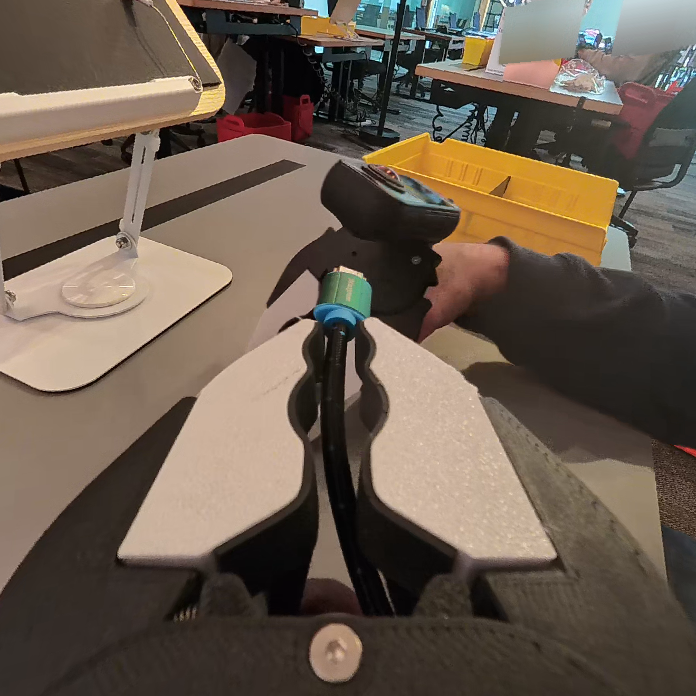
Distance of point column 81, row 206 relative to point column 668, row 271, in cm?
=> 290.3 cm
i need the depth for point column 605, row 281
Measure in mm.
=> 332 mm
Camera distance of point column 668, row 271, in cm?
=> 247.4 cm
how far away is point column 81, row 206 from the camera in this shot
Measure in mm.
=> 554 mm
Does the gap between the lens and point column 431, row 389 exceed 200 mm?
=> no
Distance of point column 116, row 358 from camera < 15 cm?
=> no
